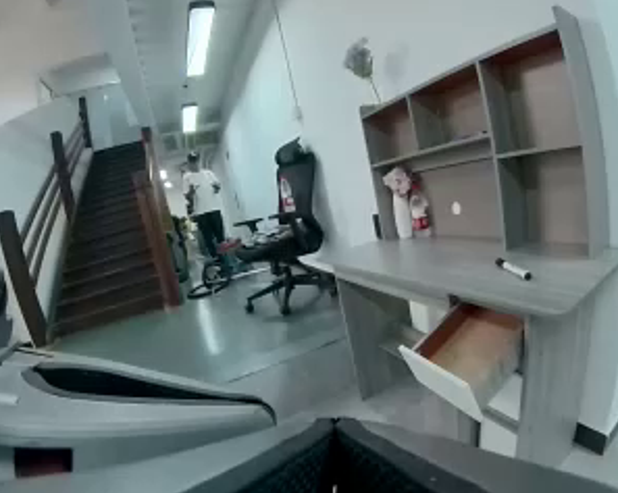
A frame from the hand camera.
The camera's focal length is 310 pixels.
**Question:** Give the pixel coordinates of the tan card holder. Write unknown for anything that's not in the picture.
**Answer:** unknown

**Question:** Point to a marker, then give the depth in centimeters. Write unknown for anything that's not in the picture.
**Answer:** (512, 269), 64 cm

